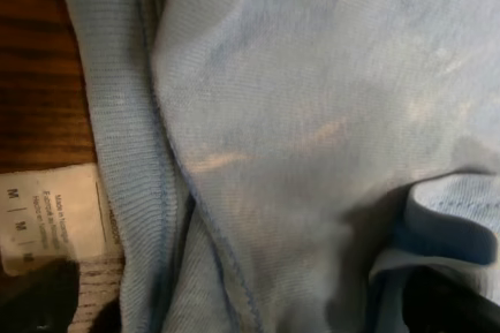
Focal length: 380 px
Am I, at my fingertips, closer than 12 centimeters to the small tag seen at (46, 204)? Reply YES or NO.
YES
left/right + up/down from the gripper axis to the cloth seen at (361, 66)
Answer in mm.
Right: 32 millimeters, up: 48 millimeters
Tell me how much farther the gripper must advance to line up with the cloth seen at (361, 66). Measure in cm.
Around 2.5 centimeters
